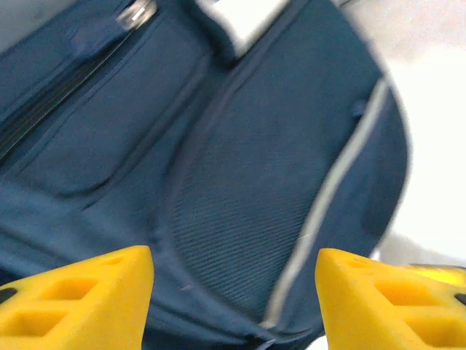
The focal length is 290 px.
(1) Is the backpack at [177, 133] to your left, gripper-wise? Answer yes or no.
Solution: yes
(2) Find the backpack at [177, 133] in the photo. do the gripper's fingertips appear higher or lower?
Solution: lower
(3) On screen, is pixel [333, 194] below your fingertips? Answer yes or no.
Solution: no
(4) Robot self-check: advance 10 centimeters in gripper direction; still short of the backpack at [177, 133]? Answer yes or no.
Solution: no
